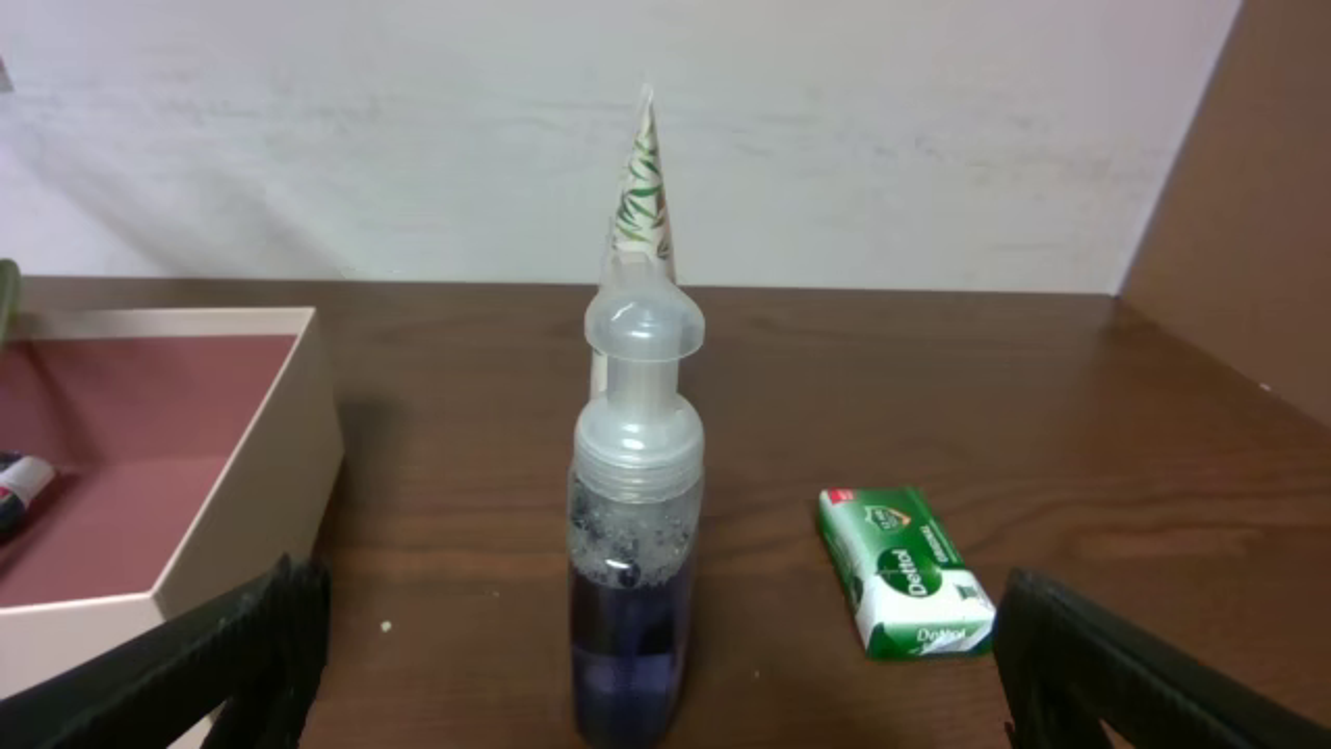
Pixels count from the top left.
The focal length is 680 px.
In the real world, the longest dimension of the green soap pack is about 84 millimetres.
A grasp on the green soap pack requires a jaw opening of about 54 millimetres.
